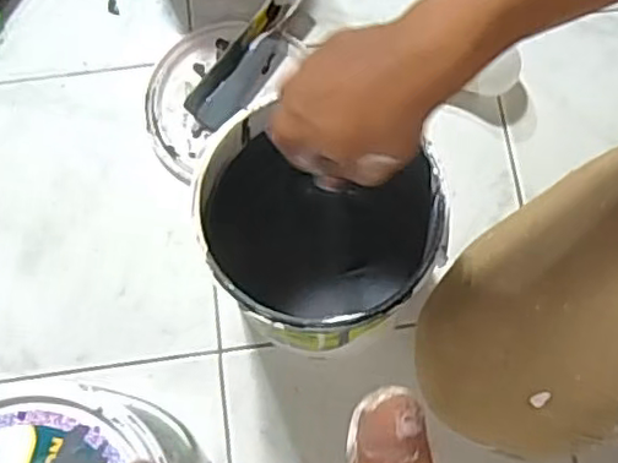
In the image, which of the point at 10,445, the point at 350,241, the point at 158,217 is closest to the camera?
the point at 10,445

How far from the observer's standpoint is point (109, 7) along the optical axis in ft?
2.69

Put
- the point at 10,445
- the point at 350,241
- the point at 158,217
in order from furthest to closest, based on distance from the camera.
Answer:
the point at 158,217 → the point at 350,241 → the point at 10,445

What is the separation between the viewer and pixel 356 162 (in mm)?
438

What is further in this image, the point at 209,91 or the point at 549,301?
the point at 209,91

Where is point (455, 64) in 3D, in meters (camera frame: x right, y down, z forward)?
(0.077, -0.087, 0.385)

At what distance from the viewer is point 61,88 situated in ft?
2.60

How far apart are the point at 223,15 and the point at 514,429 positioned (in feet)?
1.73

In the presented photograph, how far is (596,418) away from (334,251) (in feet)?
0.89

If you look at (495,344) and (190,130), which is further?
(190,130)

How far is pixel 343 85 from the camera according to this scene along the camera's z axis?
0.42 meters

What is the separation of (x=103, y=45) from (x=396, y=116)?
0.50 m

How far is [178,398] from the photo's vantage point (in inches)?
27.07

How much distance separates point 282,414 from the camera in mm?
682

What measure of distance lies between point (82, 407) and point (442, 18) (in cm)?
33.2

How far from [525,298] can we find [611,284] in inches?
2.37

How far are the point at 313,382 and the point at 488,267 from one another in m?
0.23

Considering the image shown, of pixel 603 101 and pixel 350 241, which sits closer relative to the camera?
pixel 350 241

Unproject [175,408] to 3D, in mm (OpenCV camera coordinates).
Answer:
(-120, 161, 683)

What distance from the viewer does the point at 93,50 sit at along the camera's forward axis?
0.81m

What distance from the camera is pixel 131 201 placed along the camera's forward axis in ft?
2.45

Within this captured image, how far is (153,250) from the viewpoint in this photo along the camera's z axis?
0.74 meters

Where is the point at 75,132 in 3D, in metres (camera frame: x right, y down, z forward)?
(-0.238, -0.101, 0.776)
